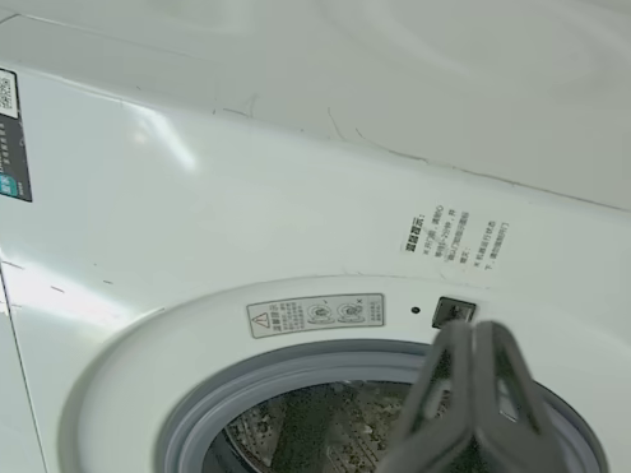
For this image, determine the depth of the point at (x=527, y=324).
Roughly 349 mm.
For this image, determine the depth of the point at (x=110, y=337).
Roughly 386 mm.
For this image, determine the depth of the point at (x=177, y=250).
Roughly 343 mm.
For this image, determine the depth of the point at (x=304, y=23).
Roughly 412 mm.
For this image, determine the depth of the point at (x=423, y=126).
Roughly 321 mm.
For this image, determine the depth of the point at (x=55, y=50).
Roughly 319 mm.
